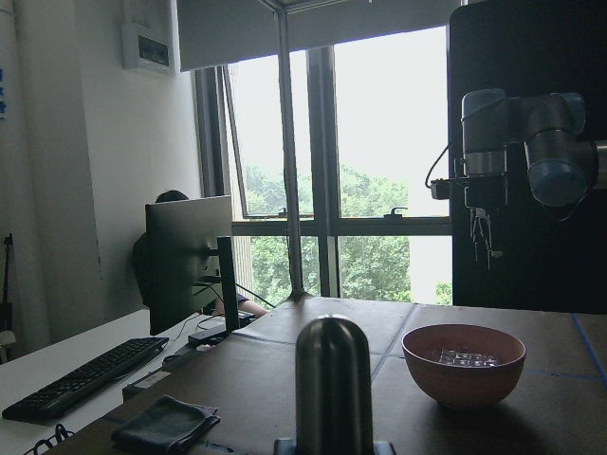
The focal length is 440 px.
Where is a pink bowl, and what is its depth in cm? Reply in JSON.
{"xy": [465, 351], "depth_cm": 82.4}
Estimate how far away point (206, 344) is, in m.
1.291
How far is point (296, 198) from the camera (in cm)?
147.7
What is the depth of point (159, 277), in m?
1.096
